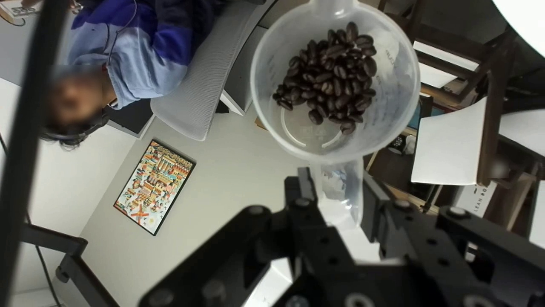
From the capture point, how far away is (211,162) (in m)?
2.913

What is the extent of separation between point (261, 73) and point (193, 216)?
112.86 inches

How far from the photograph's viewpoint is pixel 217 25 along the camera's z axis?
101.7 centimetres

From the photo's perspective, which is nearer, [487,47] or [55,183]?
[487,47]

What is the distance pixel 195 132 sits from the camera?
1173 millimetres

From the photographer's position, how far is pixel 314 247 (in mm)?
95

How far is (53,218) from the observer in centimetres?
296.2

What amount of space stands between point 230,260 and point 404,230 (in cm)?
5.9

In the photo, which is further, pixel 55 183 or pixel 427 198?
pixel 55 183

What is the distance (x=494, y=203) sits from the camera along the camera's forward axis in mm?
1455

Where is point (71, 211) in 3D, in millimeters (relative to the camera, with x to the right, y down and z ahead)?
(-1983, 574, 3101)

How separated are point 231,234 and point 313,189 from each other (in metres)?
0.049

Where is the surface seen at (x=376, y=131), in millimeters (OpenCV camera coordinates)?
(58, -12, 172)

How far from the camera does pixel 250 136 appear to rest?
9.269 feet

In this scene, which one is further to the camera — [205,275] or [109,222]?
[109,222]

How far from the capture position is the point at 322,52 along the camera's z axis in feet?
0.577

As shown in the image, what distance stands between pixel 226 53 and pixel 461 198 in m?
1.233
